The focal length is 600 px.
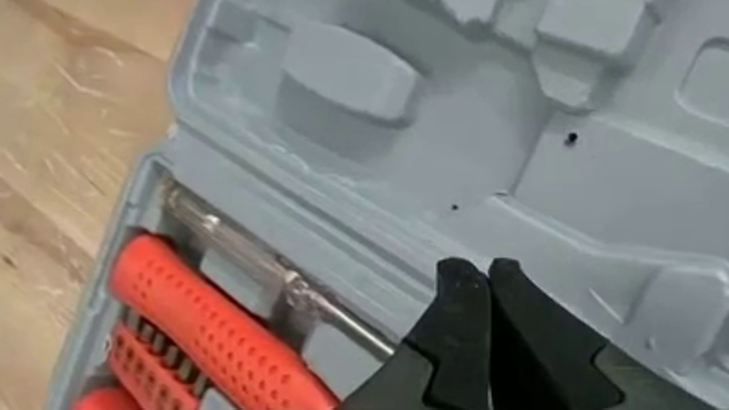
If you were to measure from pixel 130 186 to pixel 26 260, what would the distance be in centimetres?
11.7

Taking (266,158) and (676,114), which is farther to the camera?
(266,158)

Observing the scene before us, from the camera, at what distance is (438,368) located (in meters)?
0.07

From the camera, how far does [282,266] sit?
0.575ft

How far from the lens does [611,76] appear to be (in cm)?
13.2

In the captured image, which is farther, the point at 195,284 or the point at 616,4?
the point at 195,284

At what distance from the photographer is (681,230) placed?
117mm

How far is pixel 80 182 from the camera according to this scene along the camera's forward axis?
0.900 feet

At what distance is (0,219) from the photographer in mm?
312

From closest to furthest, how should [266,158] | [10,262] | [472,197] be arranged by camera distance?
[472,197] → [266,158] → [10,262]

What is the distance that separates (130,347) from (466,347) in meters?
0.17

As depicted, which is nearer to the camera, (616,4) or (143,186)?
(616,4)

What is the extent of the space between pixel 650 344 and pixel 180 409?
146 mm

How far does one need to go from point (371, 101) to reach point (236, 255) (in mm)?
63

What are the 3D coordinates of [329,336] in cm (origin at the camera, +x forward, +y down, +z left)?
(16.2, 3.5, 0.9)

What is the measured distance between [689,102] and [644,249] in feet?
0.11

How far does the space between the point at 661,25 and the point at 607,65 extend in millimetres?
15

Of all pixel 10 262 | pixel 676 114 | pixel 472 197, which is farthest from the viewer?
pixel 10 262

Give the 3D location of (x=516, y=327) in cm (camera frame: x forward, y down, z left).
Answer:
(7.8, 1.6, -2.0)

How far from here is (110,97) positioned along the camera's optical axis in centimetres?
26.7

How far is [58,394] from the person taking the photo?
227 mm

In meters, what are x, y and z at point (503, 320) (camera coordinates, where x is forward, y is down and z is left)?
(0.082, 0.016, -0.019)

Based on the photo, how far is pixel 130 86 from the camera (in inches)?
10.23
